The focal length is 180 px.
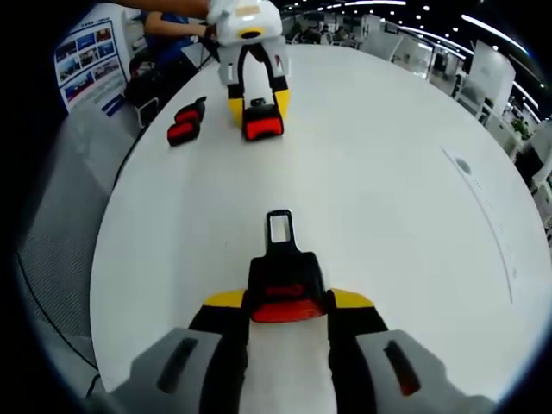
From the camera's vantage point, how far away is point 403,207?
16.1 centimetres

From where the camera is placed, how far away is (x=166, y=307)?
0.121 m

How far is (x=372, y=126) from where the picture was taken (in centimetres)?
24.2

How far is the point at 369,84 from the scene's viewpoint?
375 millimetres

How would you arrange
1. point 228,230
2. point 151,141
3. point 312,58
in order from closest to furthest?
point 228,230
point 151,141
point 312,58

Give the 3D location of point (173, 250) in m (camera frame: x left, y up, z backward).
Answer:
(0.106, -0.038, -0.151)

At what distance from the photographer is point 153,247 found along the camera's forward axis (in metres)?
0.153

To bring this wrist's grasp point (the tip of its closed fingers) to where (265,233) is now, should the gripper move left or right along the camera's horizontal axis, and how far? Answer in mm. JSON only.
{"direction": "left", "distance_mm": 20}

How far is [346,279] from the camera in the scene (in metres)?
0.130

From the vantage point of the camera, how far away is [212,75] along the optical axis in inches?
20.39

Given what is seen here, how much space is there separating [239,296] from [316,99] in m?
0.343

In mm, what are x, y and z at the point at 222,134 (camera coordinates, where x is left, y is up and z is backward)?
(92, 114, -245)

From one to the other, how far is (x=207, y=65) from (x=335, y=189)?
111.9cm

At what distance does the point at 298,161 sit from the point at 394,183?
0.114 meters

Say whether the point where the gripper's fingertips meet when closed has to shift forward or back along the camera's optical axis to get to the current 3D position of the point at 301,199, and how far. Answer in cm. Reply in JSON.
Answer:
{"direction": "forward", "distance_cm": 4.7}

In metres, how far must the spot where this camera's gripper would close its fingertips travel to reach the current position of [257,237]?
0.055

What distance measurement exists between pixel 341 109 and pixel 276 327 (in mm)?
324

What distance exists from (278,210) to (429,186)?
193 mm

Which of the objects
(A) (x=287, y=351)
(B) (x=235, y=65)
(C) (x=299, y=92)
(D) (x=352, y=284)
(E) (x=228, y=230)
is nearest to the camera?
(A) (x=287, y=351)

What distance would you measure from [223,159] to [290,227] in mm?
129

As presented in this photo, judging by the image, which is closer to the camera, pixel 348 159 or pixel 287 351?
pixel 287 351

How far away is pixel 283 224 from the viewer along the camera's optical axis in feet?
0.517

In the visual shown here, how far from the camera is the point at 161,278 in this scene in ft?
0.444

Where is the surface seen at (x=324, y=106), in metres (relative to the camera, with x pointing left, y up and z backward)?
(-0.074, 0.186, -0.280)

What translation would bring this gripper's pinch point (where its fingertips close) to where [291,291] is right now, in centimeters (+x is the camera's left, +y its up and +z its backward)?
(-0.1, 1.3, 2.2)

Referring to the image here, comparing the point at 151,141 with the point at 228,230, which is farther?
the point at 151,141

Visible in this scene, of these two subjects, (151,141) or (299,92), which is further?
(299,92)
